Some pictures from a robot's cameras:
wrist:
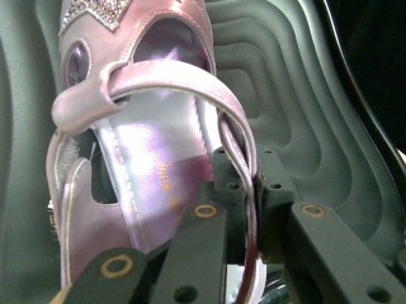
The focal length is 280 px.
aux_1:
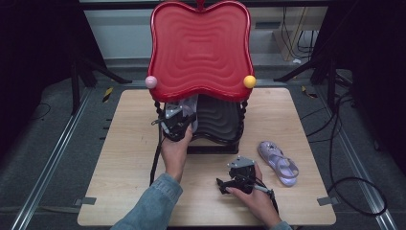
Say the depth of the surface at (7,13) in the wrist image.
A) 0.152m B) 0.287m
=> A
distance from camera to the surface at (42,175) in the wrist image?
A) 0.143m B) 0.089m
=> A
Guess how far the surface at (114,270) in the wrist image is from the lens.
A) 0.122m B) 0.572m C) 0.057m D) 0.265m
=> C
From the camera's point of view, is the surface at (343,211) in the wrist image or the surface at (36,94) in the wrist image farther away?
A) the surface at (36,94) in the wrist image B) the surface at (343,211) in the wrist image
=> B
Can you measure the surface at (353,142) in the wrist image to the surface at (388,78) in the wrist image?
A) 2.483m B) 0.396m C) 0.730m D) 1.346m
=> C
